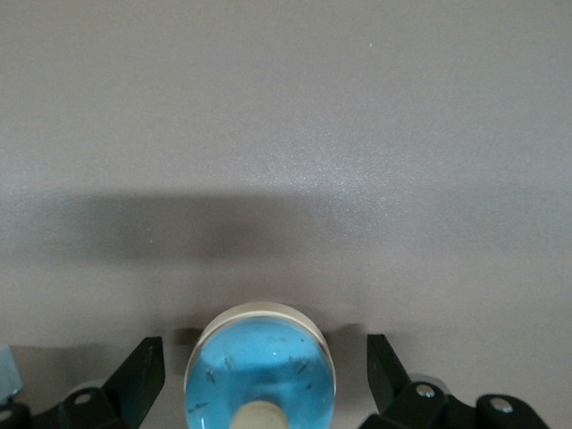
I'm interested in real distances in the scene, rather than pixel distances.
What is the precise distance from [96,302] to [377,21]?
174mm

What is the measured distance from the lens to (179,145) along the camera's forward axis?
5.85 inches

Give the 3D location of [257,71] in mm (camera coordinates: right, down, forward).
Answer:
(-13, -62, 150)

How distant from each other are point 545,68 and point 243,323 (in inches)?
6.97

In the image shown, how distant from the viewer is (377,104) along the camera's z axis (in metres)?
0.153

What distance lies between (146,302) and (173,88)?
9.4 cm

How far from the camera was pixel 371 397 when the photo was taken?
0.520ft

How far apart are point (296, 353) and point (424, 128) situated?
11.1cm

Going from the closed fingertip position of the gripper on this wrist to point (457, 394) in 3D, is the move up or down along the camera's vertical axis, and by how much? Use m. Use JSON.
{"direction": "down", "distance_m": 0.024}

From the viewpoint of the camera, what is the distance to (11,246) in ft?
0.478

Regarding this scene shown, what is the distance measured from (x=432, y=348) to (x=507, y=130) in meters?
0.106

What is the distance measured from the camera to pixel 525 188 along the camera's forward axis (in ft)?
0.521

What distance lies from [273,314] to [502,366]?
112 millimetres

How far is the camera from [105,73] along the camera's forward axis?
5.74 inches

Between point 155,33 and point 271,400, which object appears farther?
point 155,33

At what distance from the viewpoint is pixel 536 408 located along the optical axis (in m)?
0.163

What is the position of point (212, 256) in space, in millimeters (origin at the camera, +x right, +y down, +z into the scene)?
(-33, 18, 152)

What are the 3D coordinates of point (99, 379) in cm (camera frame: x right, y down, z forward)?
(-8.3, 7.2, 15.0)

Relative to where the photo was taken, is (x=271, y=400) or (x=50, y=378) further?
(x=50, y=378)

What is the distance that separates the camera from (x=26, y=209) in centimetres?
14.6

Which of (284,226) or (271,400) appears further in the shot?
(284,226)

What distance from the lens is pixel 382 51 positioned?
153 millimetres

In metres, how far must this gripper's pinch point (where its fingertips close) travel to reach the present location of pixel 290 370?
0.038

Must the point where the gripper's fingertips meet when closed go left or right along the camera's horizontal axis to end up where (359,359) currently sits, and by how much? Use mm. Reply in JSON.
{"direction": "right", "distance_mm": 44}

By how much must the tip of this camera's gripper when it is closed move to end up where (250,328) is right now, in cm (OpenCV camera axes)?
(-0.4, -1.5, -2.6)
